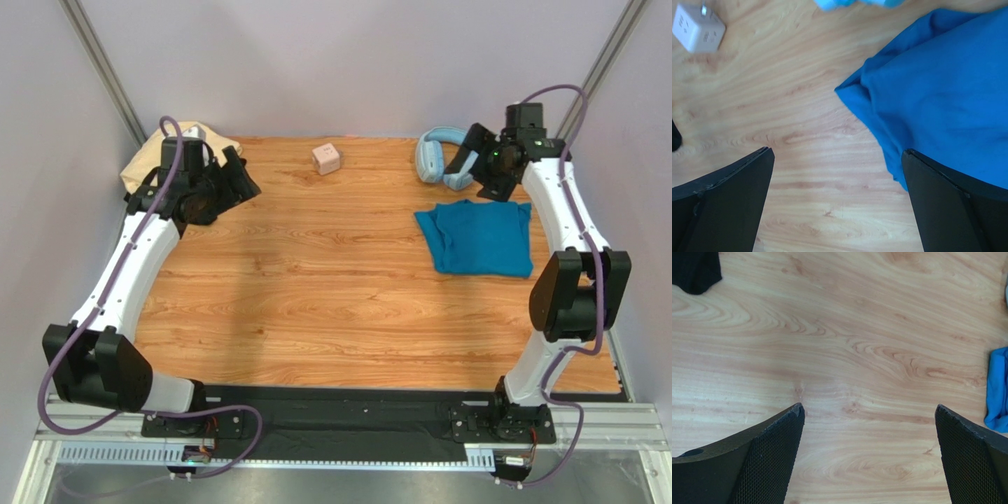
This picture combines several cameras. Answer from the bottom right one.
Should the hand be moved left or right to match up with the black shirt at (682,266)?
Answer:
Left.
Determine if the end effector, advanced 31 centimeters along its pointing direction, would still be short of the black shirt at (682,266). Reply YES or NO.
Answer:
NO.
